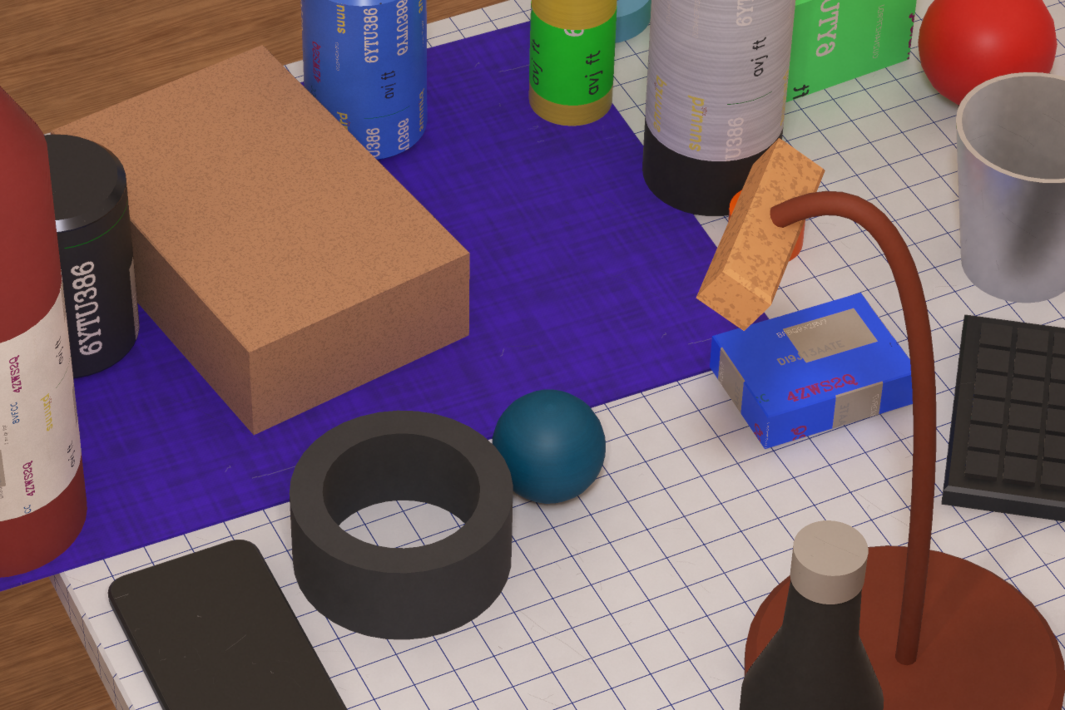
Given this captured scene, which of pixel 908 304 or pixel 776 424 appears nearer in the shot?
pixel 908 304

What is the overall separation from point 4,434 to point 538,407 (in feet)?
0.860

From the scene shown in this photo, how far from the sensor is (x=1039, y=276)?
1.726 metres

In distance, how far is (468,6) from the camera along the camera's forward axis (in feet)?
10.133

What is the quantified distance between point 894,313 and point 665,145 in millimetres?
154

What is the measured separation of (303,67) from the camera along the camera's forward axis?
1.873 metres

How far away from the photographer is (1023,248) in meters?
1.709

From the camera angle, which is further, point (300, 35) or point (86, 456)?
point (300, 35)

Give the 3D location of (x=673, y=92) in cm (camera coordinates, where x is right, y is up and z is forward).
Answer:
(7.5, 14.0, 173.6)

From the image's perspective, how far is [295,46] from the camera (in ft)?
9.976

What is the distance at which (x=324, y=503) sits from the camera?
1.563m

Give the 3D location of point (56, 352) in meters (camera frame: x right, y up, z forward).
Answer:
(-0.222, 0.001, 1.518)

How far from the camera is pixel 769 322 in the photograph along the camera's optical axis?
1691mm

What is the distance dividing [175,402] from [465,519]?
0.170 meters

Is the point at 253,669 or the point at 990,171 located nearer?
the point at 253,669

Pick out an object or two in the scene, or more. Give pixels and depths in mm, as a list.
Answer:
- ball (550, 446): 1592 mm

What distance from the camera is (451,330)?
5.584ft

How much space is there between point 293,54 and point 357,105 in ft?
4.165
